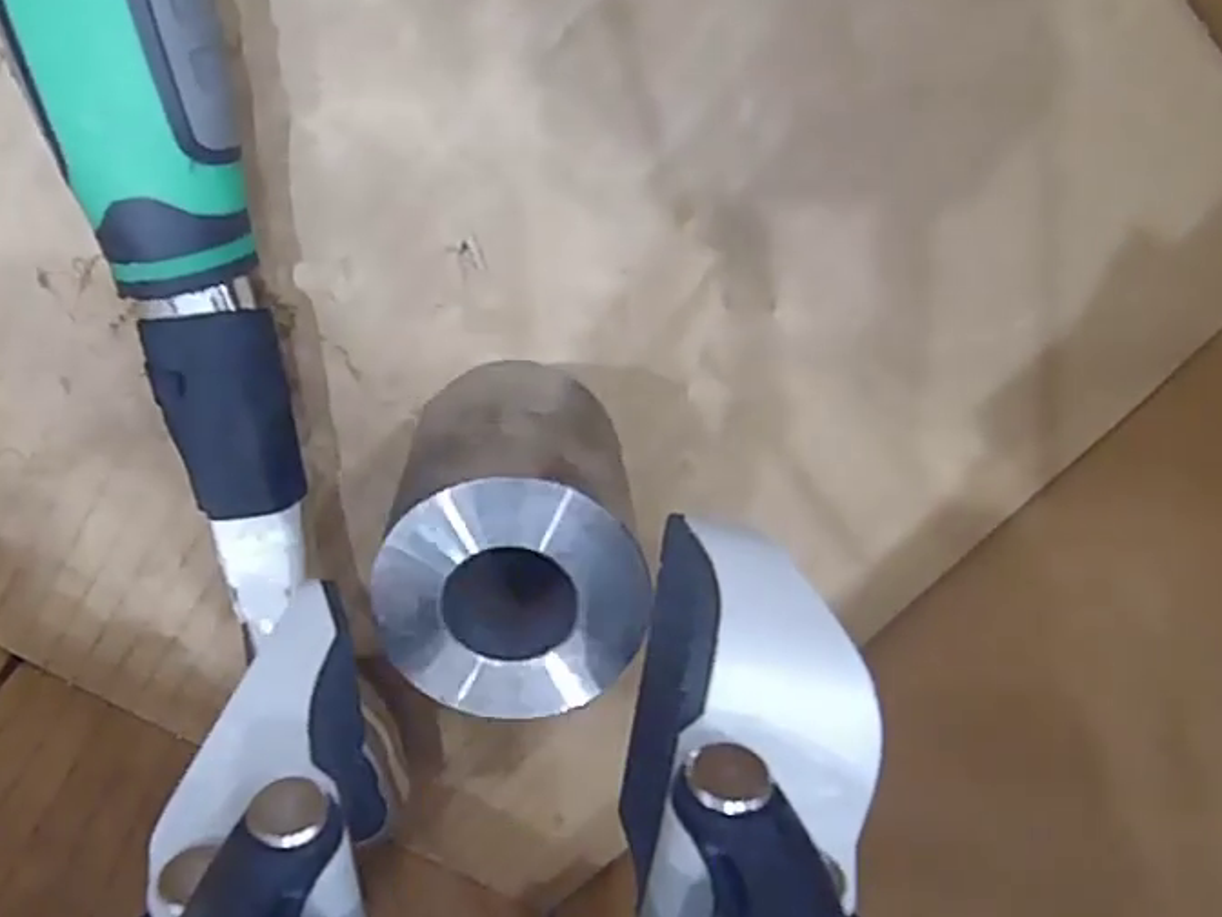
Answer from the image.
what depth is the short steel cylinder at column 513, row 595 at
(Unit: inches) 5.0 in
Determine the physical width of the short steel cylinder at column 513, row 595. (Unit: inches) 1.4 in
